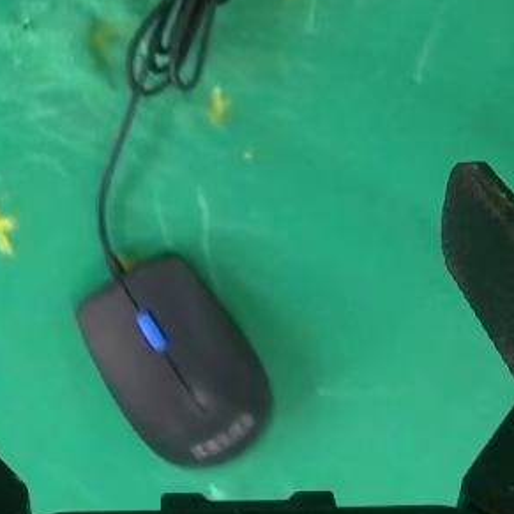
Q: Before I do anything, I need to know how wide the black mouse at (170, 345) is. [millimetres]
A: The black mouse at (170, 345): about 60 millimetres.
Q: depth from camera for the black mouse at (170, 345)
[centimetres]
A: Looks like 32.2 centimetres.
